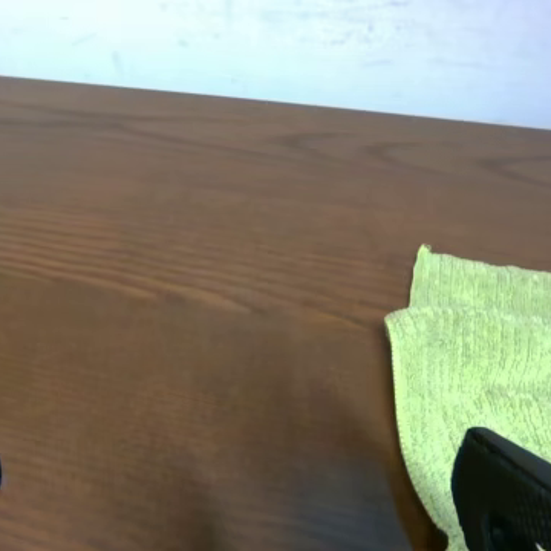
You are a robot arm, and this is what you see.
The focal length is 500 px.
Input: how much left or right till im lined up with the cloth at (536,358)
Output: 18.7 centimetres right
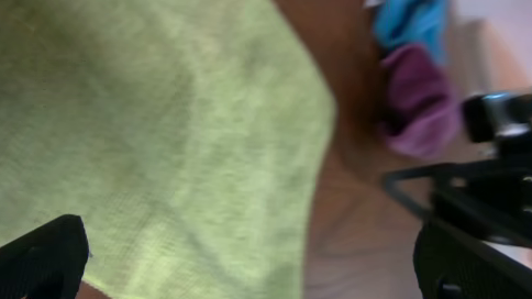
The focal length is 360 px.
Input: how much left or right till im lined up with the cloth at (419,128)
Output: 20.8 centimetres right
